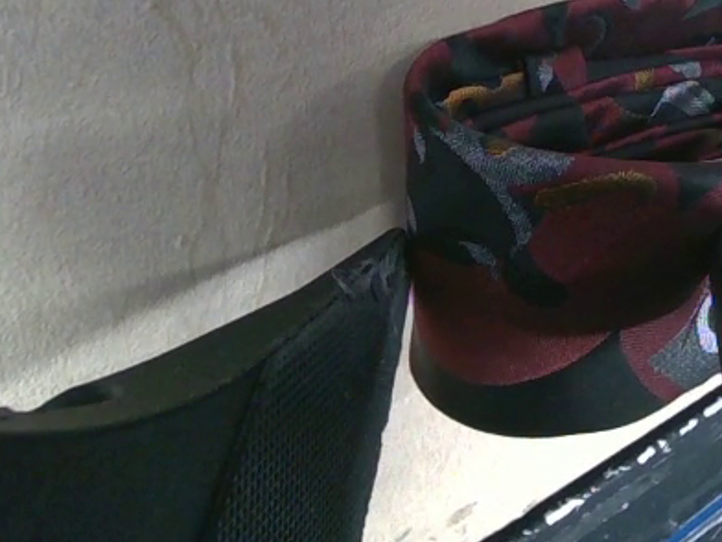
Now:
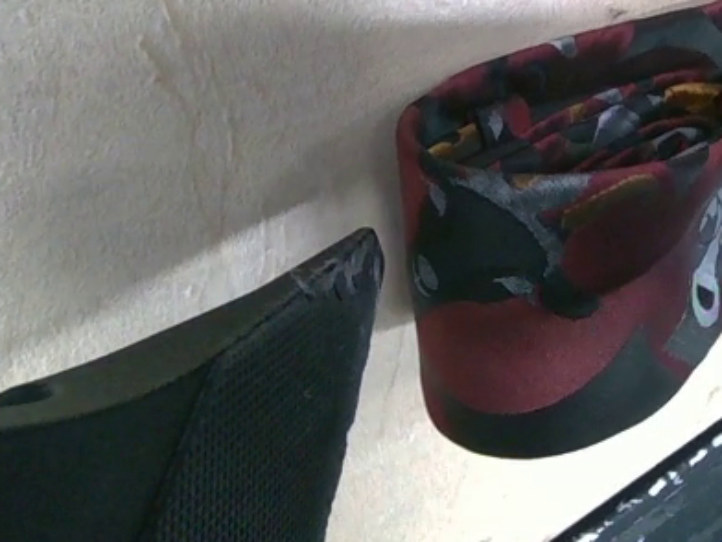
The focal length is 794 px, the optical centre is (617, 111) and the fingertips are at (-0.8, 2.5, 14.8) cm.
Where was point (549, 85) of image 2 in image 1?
[610, 37]
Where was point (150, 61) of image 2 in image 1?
out of view
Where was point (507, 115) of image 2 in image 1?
[558, 66]
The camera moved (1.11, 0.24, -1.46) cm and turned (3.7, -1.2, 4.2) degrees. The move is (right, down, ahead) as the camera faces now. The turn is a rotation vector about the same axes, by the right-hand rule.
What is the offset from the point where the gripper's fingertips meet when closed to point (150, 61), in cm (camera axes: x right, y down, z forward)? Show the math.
Same point in image 1: out of view, so can't triangulate
Depth ≈ 13.4 cm
Right of the camera = (x − centre x) × depth ÷ focal length = (150 − 617) × 13.4 ÷ 794 = -7.9 cm
Down from the camera = (y − centre y) × depth ÷ focal length = (61 − 111) × 13.4 ÷ 794 = -0.8 cm
Offset = (right, down, depth) − fingertips = (-7.9, -0.8, 13.4) − (-0.8, 2.5, 14.8) = (-7.1, -3.3, -1.4) cm
Between the fingers? no
